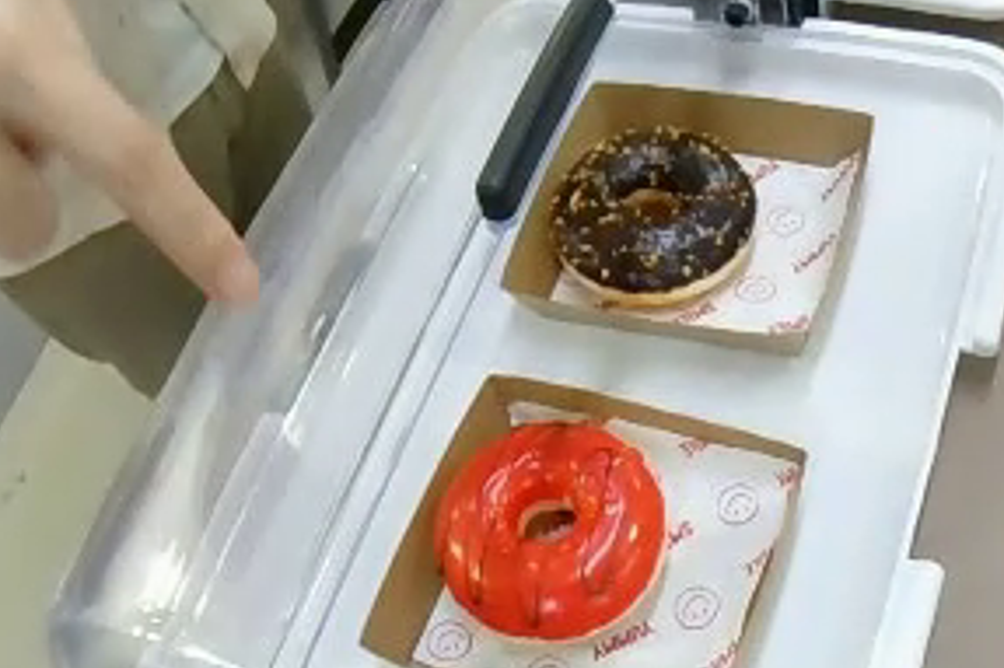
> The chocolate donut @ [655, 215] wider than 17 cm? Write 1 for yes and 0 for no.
0
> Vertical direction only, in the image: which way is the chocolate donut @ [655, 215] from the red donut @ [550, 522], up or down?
up
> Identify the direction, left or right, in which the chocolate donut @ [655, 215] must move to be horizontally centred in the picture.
left
